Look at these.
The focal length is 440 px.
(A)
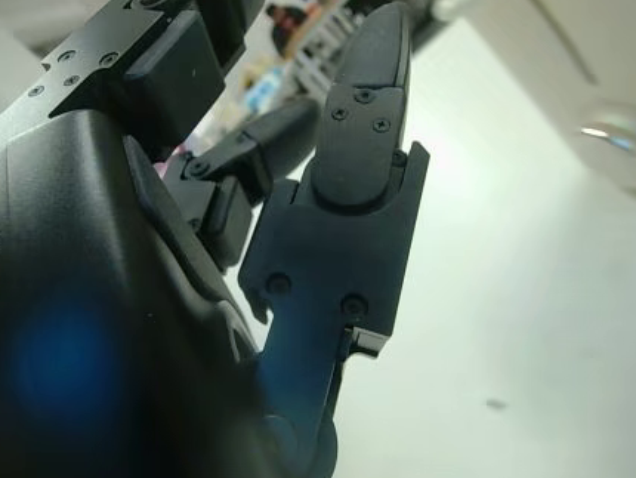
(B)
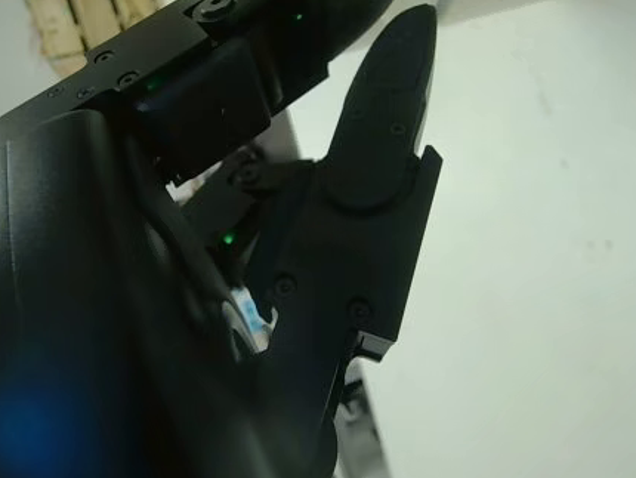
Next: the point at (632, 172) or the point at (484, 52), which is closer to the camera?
Of the point at (632, 172) and the point at (484, 52), the one in front from the camera's view is the point at (632, 172).
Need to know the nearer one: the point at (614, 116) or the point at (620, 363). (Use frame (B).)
Comparing the point at (614, 116) and the point at (620, 363), the smaller distance from the camera belongs to the point at (614, 116).
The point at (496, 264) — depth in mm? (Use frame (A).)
The point at (496, 264) appears at a camera distance of 256 mm.
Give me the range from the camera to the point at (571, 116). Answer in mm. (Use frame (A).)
The camera depth at the point at (571, 116) is 192 mm.
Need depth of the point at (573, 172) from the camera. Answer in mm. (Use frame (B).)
The z-distance from the camera to the point at (573, 172) is 233 mm.
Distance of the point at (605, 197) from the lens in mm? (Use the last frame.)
From the lens, the point at (605, 197) is about 223 mm away.
